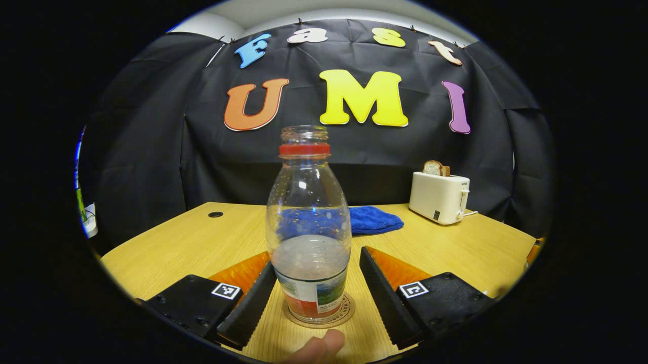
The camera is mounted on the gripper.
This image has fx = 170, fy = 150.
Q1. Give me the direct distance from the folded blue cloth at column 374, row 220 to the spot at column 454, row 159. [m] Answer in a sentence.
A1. A straight line from the folded blue cloth at column 374, row 220 to the spot at column 454, row 159 would be 0.50 m long.

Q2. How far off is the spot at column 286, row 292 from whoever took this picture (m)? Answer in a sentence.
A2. The spot at column 286, row 292 appears at a camera distance of 0.11 m.

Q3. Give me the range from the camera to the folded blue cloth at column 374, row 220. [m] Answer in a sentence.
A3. Seen from the camera, the folded blue cloth at column 374, row 220 lies at a depth of 0.38 m.

